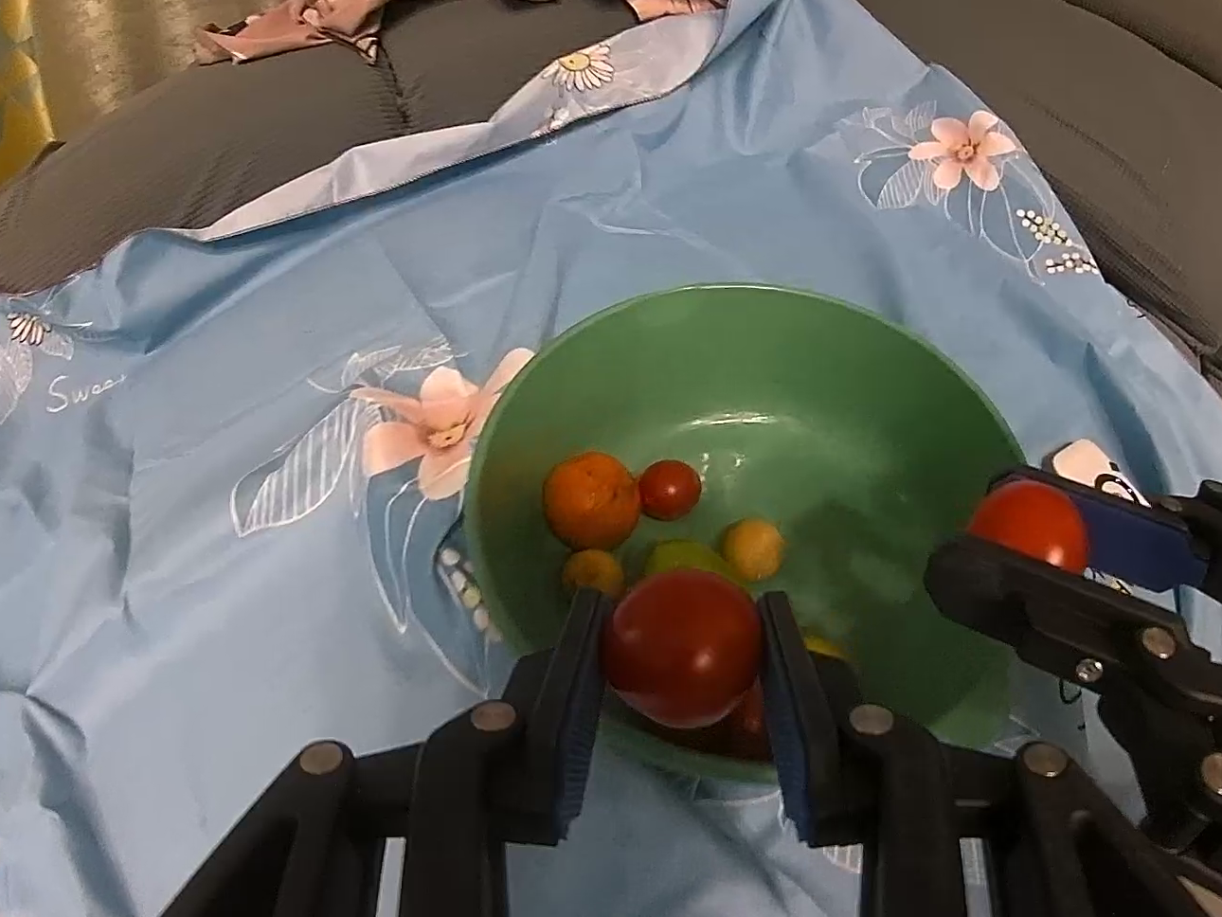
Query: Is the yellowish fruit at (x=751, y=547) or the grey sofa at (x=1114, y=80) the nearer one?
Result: the yellowish fruit
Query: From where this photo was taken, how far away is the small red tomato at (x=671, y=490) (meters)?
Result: 0.254 meters
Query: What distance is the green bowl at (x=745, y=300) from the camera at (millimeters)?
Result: 258 millimeters
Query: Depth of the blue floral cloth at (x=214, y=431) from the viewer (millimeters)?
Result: 273 millimeters
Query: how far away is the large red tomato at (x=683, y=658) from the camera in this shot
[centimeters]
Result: 9.7 centimeters
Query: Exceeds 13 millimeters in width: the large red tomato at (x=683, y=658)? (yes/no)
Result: yes
